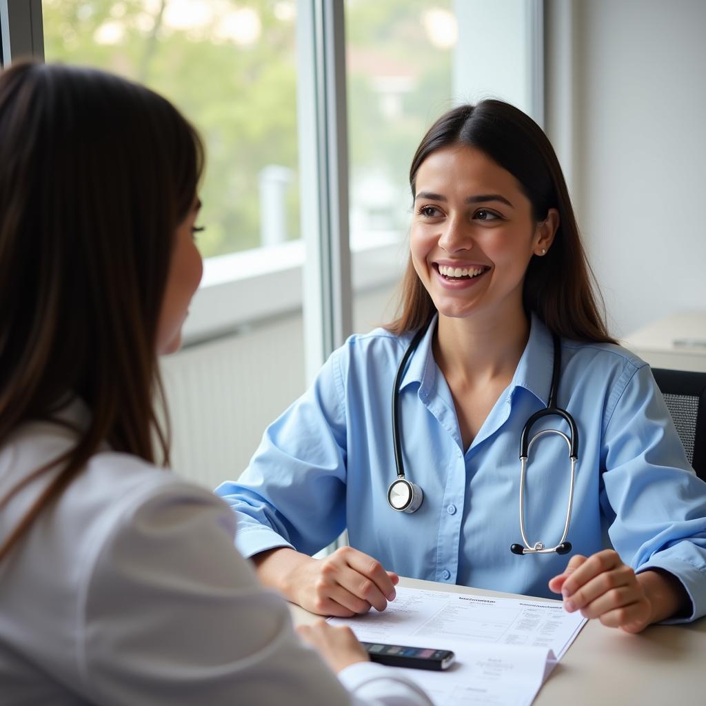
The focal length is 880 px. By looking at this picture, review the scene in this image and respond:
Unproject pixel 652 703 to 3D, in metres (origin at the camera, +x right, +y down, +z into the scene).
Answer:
(0.31, 0.37, 0.92)

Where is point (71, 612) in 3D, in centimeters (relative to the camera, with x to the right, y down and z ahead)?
(-19, 17, 58)

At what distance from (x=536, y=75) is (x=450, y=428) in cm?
211

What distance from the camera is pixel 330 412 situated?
157cm

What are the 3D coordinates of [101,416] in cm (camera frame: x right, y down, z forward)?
(-19, 5, 67)

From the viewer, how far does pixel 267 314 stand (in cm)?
338

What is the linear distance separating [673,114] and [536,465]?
6.89ft

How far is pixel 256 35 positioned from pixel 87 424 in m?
3.88

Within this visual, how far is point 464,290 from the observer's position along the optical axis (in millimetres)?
1511

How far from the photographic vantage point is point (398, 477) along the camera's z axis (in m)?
1.47

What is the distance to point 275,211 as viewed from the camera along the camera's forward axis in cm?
501

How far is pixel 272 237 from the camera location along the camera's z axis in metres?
5.09

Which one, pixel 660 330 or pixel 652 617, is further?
pixel 660 330

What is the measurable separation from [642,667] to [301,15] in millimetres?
1674

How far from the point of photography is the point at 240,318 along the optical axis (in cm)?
322

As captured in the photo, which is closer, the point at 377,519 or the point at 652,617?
the point at 652,617

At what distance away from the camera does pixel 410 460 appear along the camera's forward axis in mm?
1498

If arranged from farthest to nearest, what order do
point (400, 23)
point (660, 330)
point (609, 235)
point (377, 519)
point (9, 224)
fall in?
point (400, 23) → point (609, 235) → point (660, 330) → point (377, 519) → point (9, 224)

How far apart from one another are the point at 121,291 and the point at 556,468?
917 mm

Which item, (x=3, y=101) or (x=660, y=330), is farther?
(x=660, y=330)

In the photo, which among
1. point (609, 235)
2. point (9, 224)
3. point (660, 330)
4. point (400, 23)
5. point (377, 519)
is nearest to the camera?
point (9, 224)

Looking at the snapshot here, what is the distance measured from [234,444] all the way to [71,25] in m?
1.48

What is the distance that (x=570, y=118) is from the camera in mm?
3219
